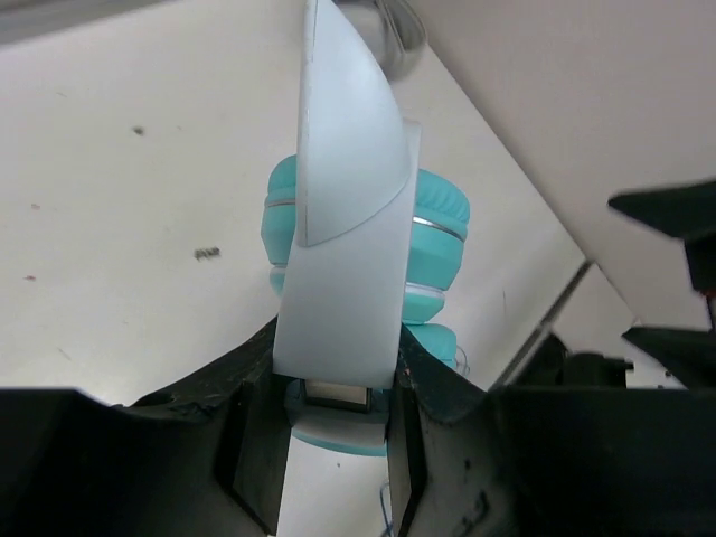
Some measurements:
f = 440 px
(1) From where this photo was taken, how far away is the surface at (270, 43)? Answer in a sentence.
Solution: The range from the camera to the surface at (270, 43) is 25.0 in.
(2) What's farther from the viewpoint: the surface at (665, 352) or the surface at (210, 354)? Answer in a sentence.
Solution: Of the surface at (665, 352) and the surface at (210, 354), the camera is farther from the surface at (210, 354).
(3) What distance separates the surface at (540, 79) from the camera? Answer in a sentence.
Solution: From the lens, the surface at (540, 79) is about 28.0 in away.
(4) What distance is the surface at (526, 22) from the camera at? Answer in a sentence.
Solution: Measured from the camera, the surface at (526, 22) is 26.7 in away.
(5) What's the depth to the surface at (562, 76)? Answer in a sentence.
Solution: The camera is separated from the surface at (562, 76) by 27.0 in.
(6) distance the surface at (526, 22) and the surface at (210, 354)
Answer in a sentence.
Solution: The actual distance between the surface at (526, 22) and the surface at (210, 354) is close to 26.4 in.
(7) I need the actual distance from the surface at (665, 352) to the surface at (562, 76), not the on-screen one. Answer in a sentence.
Solution: A string stretched from the surface at (665, 352) to the surface at (562, 76) would measure 23.2 in.
(8) If I'm looking through this camera, how far away is the surface at (519, 358)? Answer in a sentence.
Solution: The surface at (519, 358) sits 26.7 in from the camera.
